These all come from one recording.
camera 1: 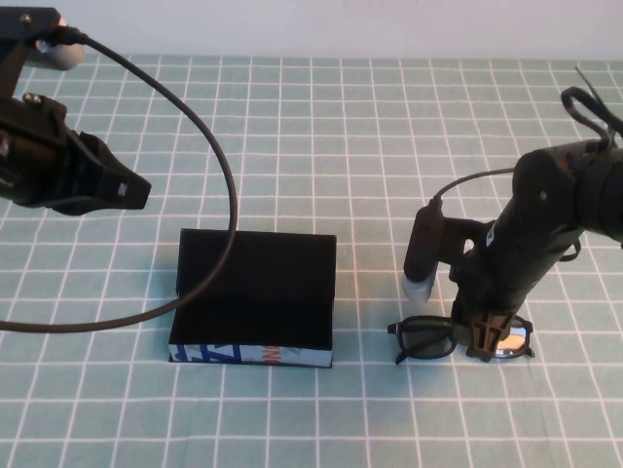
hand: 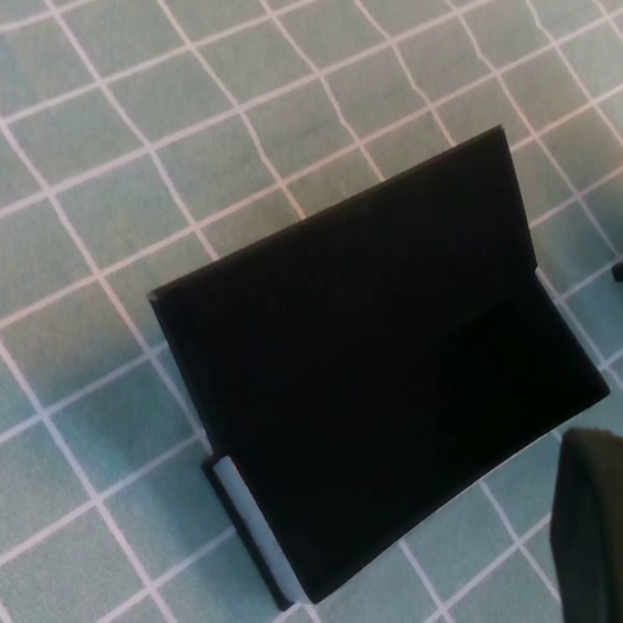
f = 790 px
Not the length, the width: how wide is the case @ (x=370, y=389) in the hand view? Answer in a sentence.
From the image, the width of the case @ (x=370, y=389) in the hand view is estimated at 167 mm.

